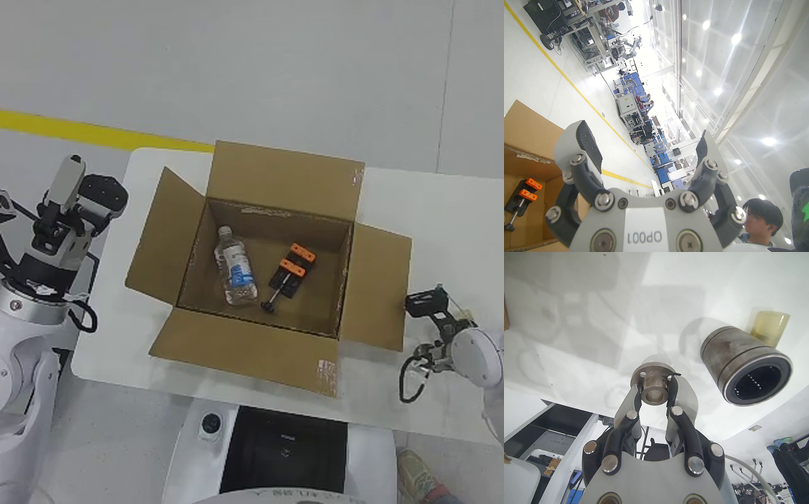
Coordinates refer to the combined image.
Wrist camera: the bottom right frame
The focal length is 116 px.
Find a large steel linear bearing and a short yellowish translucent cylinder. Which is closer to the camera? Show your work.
Large steel linear bearing: at (744, 364), depth ≈ 7.6 cm
Short yellowish translucent cylinder: at (768, 327), depth ≈ 10.6 cm
Depths: 7.6 < 10.6
Answer: large steel linear bearing
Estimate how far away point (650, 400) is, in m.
0.128
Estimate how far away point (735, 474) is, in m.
2.118
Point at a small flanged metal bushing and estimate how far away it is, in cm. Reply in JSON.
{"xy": [654, 386], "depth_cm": 11.7}
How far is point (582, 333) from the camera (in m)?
0.135
